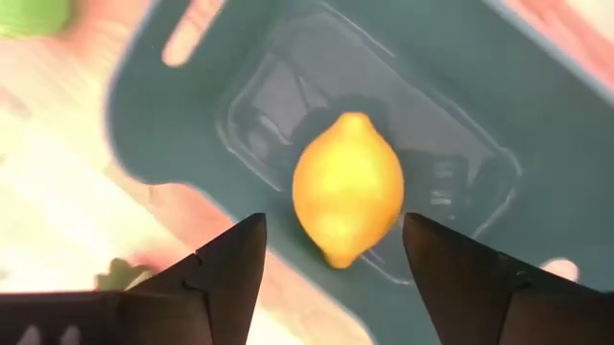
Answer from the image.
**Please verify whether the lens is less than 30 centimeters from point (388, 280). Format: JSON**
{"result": true}

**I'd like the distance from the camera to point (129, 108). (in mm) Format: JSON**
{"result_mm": 159}

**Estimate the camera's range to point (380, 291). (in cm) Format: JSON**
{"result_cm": 15.6}

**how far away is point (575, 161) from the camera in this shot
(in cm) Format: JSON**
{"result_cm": 13.2}

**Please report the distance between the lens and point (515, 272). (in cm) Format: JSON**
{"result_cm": 6.5}

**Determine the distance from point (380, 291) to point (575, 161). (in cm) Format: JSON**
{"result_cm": 10.4}

